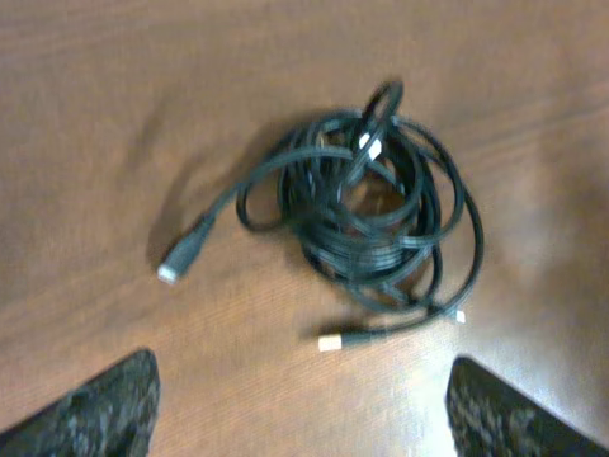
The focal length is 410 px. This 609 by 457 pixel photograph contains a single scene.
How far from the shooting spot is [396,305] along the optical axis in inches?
10.29

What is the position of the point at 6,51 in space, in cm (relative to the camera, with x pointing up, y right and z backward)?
(10.8, -18.1, -25.2)

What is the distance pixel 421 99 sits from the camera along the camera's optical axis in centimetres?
29.8

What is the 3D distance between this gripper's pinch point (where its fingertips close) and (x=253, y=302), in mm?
156

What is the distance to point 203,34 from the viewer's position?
0.28 meters

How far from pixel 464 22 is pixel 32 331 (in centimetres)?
36.3

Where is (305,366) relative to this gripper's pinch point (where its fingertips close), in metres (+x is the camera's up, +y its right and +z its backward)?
(-0.048, 0.000, -0.151)

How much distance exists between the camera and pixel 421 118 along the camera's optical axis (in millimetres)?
295

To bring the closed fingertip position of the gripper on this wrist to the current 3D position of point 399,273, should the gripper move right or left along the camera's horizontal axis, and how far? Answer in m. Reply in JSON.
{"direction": "right", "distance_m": 0.053}

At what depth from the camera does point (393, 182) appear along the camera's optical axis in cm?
26.1

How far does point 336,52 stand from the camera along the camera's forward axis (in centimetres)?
29.4

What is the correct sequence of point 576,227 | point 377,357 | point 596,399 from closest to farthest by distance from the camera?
point 377,357, point 596,399, point 576,227

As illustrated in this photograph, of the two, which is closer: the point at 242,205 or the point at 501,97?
the point at 242,205

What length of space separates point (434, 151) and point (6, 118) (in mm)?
272

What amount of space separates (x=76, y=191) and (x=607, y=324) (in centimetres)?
36.6

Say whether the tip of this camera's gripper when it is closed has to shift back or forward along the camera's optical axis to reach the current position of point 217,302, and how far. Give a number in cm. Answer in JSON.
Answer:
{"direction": "forward", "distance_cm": 14.9}

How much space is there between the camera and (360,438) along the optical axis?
24.3cm

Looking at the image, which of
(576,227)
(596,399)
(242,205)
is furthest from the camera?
(576,227)

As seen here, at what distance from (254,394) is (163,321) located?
0.07m

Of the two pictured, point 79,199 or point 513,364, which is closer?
point 79,199

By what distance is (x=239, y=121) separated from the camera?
0.885ft

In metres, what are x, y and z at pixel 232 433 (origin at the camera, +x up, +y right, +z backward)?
(-0.115, -0.040, -0.231)

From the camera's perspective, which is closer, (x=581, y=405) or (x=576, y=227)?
(x=581, y=405)

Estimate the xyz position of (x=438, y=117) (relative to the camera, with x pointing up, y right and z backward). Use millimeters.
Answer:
(81, 98, -298)

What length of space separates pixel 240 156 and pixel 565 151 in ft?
0.81

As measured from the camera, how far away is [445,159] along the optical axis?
0.878 ft

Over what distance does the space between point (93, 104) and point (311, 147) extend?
0.457 feet
